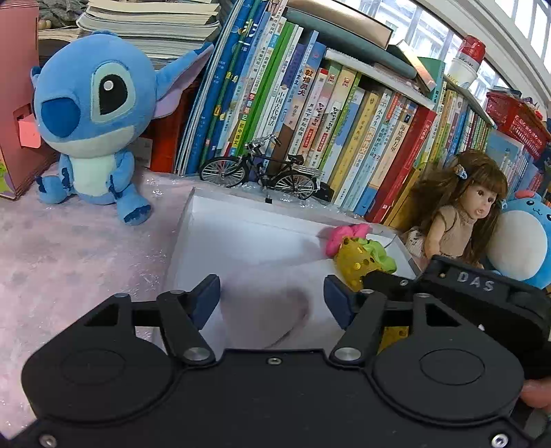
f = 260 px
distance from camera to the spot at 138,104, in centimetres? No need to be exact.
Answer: Roughly 19 centimetres
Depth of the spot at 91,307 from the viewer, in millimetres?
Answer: Roughly 155 millimetres
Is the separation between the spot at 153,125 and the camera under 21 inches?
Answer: Yes
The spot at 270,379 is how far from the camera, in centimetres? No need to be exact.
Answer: Roughly 5 centimetres
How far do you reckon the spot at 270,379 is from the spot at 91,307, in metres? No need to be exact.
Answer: Roughly 0.18 metres
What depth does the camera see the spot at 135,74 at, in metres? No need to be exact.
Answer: Roughly 0.18 metres
